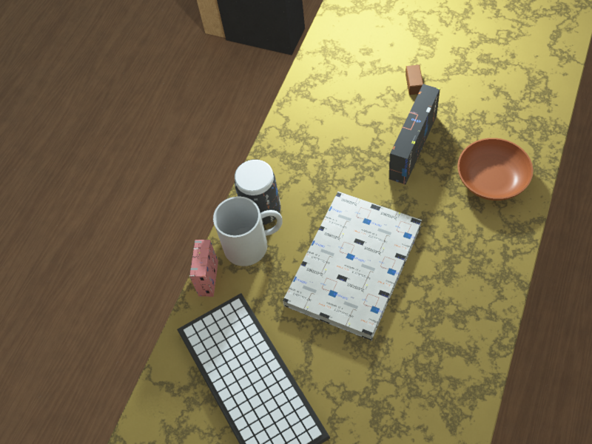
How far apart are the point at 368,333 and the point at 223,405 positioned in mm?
270

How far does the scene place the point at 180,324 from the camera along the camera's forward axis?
4.384 feet

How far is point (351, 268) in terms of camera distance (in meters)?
1.34

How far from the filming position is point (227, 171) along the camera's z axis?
2432 mm

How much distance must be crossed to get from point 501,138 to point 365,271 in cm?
37.9

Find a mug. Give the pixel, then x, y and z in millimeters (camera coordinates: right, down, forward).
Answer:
(241, 222), at (-102, 1, 1404)

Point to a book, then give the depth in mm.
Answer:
(353, 265), 1341 mm

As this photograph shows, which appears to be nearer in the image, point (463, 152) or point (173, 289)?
point (463, 152)

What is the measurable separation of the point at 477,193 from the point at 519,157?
0.13m

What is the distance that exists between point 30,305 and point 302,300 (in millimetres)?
1235

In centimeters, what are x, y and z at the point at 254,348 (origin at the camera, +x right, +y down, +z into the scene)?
(-7.2, 21.7, 128.4)

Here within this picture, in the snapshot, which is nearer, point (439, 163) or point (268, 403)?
point (268, 403)

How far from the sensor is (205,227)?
91.81 inches

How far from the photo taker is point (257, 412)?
4.027 feet

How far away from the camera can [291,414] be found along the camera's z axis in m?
1.22

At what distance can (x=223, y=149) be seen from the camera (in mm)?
2477

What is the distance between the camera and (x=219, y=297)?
135.6cm

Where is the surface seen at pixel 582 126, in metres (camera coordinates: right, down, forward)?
(0.920, -0.307, 2.406)

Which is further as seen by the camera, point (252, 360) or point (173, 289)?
point (173, 289)
